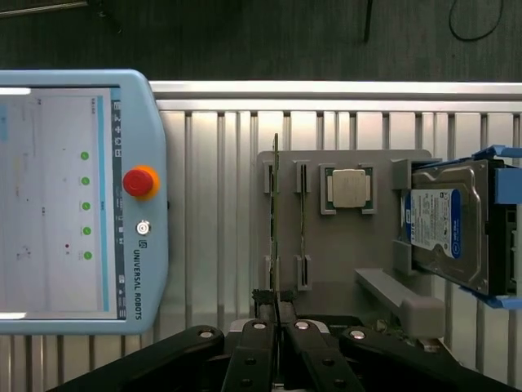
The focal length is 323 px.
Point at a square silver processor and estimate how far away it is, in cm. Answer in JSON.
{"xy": [350, 188], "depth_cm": 36.6}
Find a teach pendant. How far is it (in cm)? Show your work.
Position in the image: (74, 200)
Edges: (84, 70), (84, 334)
Apparent size = 334 − 70 = 264 px
Physical size ≈ 29.4 cm
Distance = focal length × physical size ÷ apparent size = 323 × 29.4 ÷ 264 = 36.0 cm
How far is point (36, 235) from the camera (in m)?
0.36
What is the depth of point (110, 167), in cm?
35.5
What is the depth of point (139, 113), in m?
0.35
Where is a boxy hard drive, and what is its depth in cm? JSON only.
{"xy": [444, 225], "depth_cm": 28.5}
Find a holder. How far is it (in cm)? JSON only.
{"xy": [342, 261], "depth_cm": 38.1}
